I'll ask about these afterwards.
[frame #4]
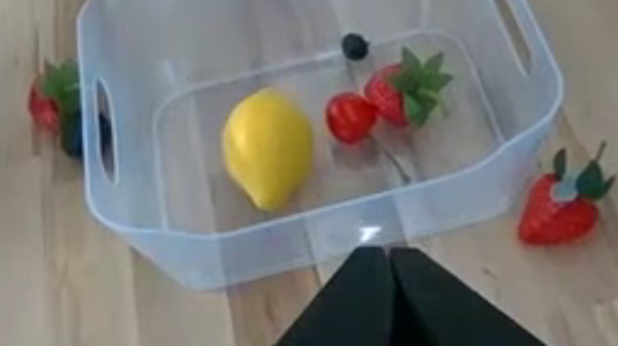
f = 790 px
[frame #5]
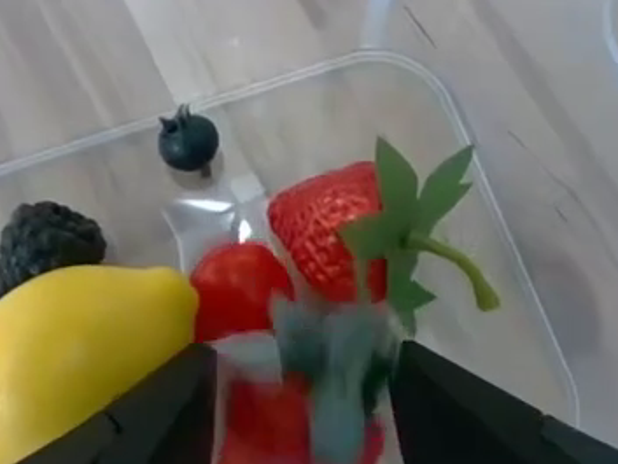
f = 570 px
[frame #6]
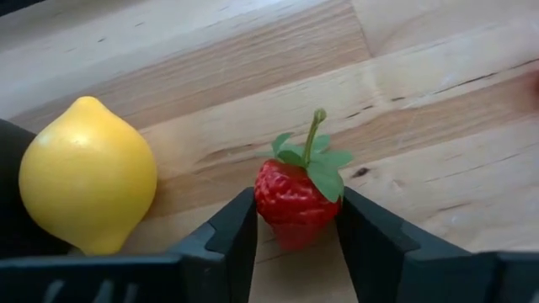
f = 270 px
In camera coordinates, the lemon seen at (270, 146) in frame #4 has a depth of 35.8 cm.
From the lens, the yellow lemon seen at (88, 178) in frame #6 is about 9.4 cm away.
